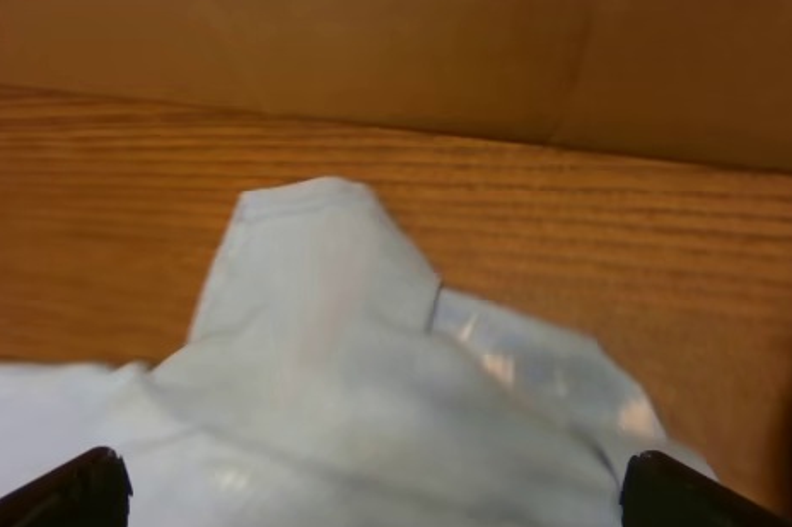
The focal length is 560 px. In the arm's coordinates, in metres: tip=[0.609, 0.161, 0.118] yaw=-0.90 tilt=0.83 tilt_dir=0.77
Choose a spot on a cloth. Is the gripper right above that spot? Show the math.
Cloth: pixel (381, 434)
Where the gripper would land: (406, 494)
Error right in the image: about -0.010 m
Error up in the image: about 0.022 m
Image right, in the arm's axes = (cos(yaw), sin(yaw)) = (cos(-0.90), sin(-0.90)) = (0.622, -0.783)
Image up, in the arm's axes = (-sin(yaw), cos(yaw)) = (0.783, 0.622)
Move = error right * image right + error up * image up = -0.010 * (0.622, -0.783) + 0.022 * (0.783, 0.622) = (0.011, 0.022) m
Target = tip + move = (0.609, 0.161) + (0.011, 0.022) = (0.620, 0.183) m
Distance to move = sqrt(0.011^2 + 0.022^2) = 0.025 m
Lined up (within 0.02 m)? 0.025 >= 0.02, so no
